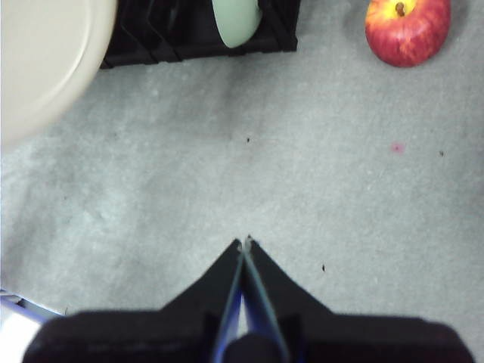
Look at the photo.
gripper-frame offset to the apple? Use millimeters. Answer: To get to the apple: 132mm to the right, 85mm up and 207mm forward.
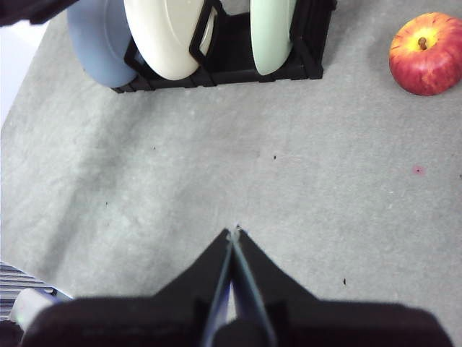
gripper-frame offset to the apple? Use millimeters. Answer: To get to the apple: 177mm to the right, 69mm up and 223mm forward.
